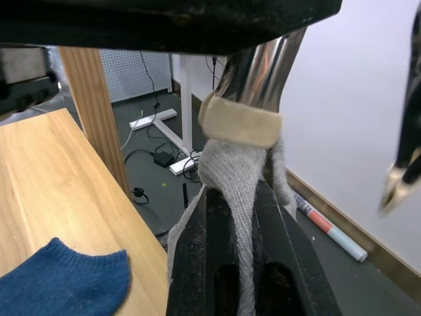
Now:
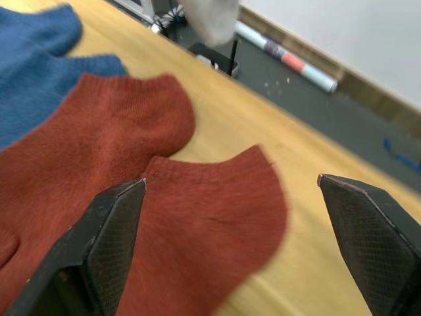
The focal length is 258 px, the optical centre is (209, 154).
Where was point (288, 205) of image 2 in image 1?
out of view
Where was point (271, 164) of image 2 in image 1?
out of view
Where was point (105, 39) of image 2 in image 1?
[148, 294]
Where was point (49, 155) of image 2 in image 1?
out of view
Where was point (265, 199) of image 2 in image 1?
out of view
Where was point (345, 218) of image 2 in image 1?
on the gripper
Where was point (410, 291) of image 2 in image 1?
on the gripper
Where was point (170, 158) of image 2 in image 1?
out of view
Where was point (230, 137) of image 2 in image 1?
out of view
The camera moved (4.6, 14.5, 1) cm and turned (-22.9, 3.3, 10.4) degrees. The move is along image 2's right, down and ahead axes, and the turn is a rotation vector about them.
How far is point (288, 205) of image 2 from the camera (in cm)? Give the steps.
Same point in image 1: out of view, so can't triangulate
Depth by eye ≈ 15.9 cm
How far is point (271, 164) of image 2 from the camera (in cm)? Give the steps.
Same point in image 1: out of view, so can't triangulate
Depth by eye ≈ 17.5 cm
